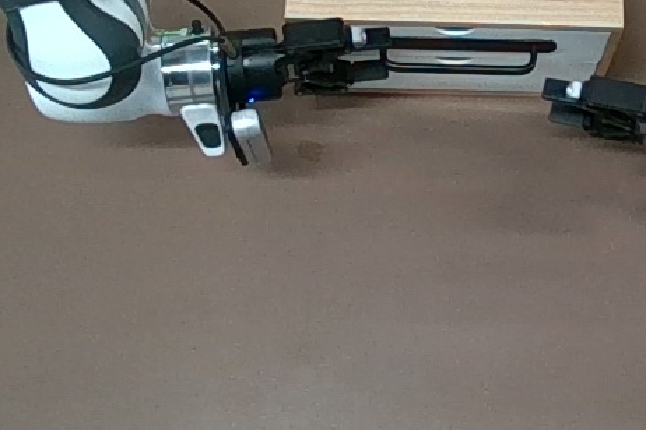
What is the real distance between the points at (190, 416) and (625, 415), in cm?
48.1
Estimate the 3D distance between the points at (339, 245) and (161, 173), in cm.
23.6
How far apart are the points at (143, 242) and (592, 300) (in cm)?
53.1
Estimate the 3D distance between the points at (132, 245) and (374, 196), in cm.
29.0
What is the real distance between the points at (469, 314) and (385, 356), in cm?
10.6
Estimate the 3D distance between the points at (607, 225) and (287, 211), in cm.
38.1
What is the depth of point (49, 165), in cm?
110.5
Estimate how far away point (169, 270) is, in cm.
106.4
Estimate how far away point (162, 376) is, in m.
1.026
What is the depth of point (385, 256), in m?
1.068
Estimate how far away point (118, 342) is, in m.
1.035
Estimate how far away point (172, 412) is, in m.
1.011
